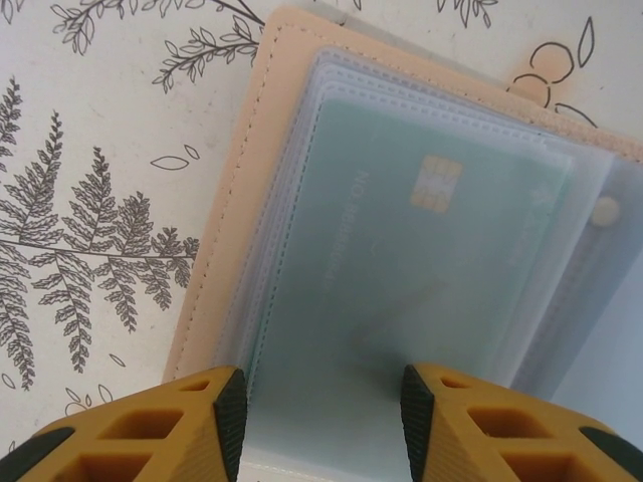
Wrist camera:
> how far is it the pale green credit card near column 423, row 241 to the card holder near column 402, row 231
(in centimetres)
0.5 cm
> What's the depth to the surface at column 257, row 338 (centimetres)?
9.8 cm
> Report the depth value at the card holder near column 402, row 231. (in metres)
0.088 m
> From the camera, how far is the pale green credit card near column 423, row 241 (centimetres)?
8.8 cm
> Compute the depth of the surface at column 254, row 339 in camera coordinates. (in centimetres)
9.8 cm
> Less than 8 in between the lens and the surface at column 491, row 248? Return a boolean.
True
